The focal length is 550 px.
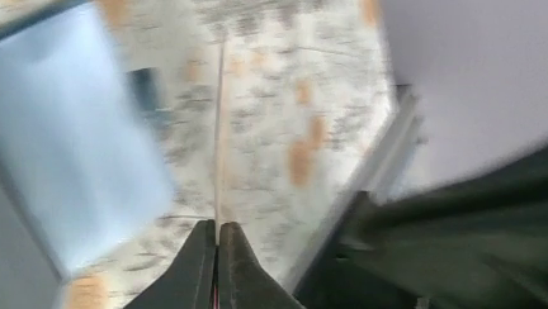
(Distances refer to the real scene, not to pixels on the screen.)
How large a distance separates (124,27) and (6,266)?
13.5 cm

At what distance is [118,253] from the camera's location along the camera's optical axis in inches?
10.04

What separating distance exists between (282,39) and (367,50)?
0.173 meters

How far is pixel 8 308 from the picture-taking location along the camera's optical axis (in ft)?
0.532

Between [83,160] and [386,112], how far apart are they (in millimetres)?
434

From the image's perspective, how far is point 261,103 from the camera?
37.2 cm

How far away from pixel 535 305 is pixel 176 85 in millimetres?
198

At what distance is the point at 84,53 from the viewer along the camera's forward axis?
0.206 meters

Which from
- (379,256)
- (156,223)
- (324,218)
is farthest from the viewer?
(324,218)

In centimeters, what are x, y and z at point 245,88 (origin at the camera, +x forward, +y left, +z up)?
(35.6, 2.0, 4.3)

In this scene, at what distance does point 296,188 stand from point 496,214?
24.9 cm

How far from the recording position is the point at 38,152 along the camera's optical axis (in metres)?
0.200

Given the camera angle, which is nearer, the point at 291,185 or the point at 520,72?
the point at 291,185

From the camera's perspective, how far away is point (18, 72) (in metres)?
0.189

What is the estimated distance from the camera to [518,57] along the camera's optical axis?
0.608m

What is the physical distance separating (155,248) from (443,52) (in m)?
0.468

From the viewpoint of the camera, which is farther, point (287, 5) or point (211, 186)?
point (287, 5)

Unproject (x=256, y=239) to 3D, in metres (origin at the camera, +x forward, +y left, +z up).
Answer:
(0.366, 0.012, -0.057)

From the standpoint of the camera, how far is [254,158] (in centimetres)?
36.3

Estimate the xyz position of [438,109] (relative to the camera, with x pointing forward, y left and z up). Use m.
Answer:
(0.677, -0.196, 0.054)

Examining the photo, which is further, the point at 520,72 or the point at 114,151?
the point at 520,72

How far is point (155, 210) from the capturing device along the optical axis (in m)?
0.243

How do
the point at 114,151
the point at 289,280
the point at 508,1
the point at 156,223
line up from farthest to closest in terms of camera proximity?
the point at 508,1 > the point at 289,280 > the point at 156,223 > the point at 114,151
